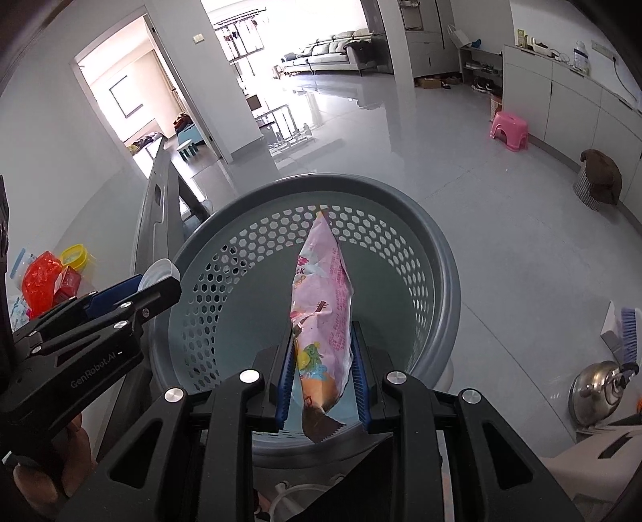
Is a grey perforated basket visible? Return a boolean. True
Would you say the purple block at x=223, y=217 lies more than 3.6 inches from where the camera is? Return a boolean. There isn't a purple block in this view.
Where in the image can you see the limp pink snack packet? x=323, y=297
